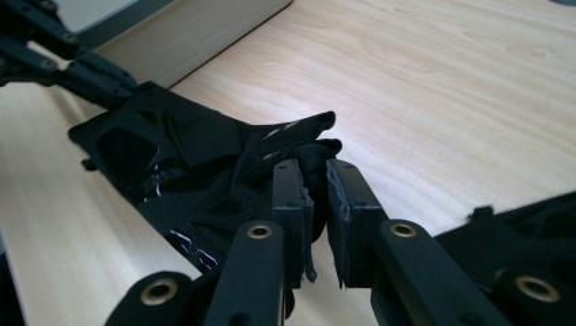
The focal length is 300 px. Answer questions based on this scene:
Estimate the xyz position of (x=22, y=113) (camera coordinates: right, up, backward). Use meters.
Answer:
(-0.305, 0.057, -0.338)

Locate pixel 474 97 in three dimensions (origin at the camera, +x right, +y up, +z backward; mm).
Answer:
(149, 52, -234)

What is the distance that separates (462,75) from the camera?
0.25m

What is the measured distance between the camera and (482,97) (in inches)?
9.18

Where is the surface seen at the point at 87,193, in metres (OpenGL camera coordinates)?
(-0.173, -0.027, -0.254)

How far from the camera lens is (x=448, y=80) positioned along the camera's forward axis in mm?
248

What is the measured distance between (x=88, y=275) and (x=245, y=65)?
0.23 metres

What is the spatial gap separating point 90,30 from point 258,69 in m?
0.14

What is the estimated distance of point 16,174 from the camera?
285mm

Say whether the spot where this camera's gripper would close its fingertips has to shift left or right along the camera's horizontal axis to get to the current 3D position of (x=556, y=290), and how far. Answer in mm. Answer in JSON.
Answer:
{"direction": "right", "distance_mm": 40}

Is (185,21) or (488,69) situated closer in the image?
(488,69)

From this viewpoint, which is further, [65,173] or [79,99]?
[79,99]

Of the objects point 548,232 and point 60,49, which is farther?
point 60,49

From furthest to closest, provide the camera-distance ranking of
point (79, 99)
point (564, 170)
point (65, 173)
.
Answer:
point (79, 99)
point (65, 173)
point (564, 170)

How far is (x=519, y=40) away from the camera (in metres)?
0.26

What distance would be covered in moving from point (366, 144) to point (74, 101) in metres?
0.33

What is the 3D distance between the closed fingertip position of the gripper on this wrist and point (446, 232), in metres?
0.11

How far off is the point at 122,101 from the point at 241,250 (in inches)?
7.26

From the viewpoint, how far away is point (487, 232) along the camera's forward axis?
162 mm

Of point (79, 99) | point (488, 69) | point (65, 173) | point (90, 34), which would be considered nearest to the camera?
point (90, 34)

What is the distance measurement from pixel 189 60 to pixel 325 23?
15.1 cm

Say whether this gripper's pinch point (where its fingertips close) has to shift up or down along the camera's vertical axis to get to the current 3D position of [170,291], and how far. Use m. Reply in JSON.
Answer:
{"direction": "down", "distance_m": 0.018}

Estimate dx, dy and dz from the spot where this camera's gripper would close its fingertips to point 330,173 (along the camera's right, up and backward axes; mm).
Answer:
(5, 3, 16)

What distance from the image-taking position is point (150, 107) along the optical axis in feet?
0.65

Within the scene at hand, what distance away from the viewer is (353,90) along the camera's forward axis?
0.859 feet

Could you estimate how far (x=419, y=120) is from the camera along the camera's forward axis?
23.2 centimetres
